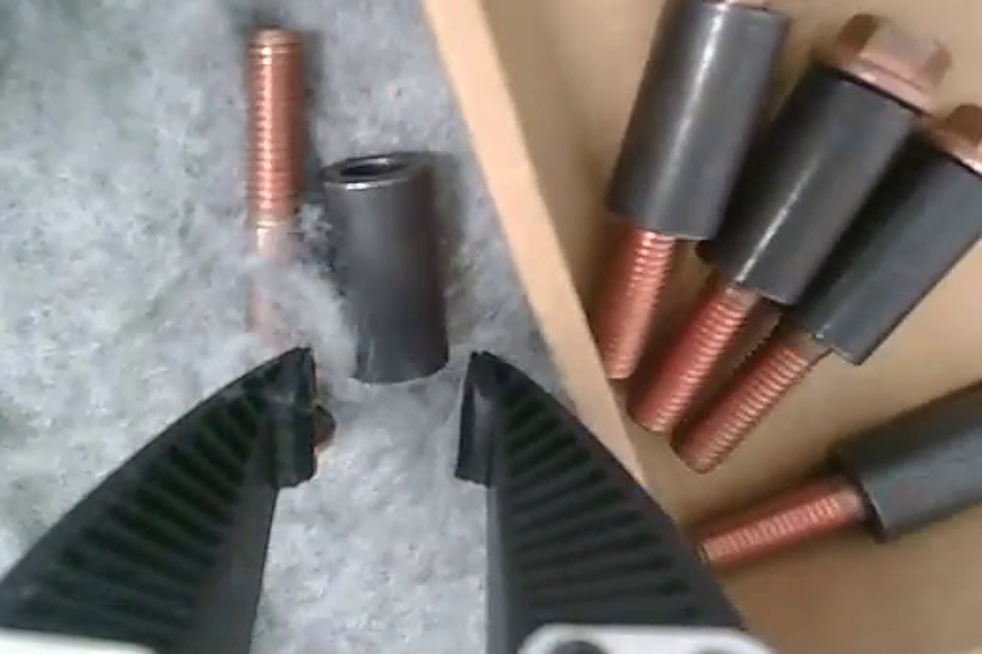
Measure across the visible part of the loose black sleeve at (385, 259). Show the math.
Physical size ≈ 3.7 cm
Edge pixels: (376, 156), (397, 382)
Size in the image = √((397 − 376)² + (382 − 156)²) = 227 px
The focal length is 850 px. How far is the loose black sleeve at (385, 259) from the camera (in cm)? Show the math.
Distance from the camera = focal length × physical size / size in the image = 850 × 3.7 / 227 = 13.9 cm
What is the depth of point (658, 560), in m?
0.090
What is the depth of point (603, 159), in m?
0.152
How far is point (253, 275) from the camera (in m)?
0.149
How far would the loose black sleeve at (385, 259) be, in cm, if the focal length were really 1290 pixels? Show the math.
Distance from the camera = focal length × physical size / size in the image = 1290 × 3.7 / 227 = 21.0 cm
